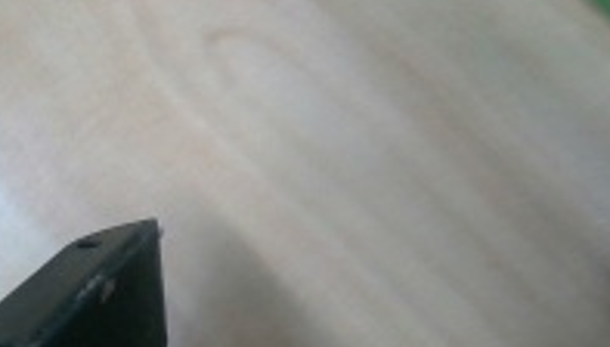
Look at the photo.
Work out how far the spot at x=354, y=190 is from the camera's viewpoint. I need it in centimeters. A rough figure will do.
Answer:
12 centimeters.
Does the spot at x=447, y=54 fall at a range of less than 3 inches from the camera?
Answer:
No.
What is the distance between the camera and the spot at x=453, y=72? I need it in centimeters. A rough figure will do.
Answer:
12 centimeters.
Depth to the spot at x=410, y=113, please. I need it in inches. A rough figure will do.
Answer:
5 inches.
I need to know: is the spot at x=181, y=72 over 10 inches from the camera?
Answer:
No.
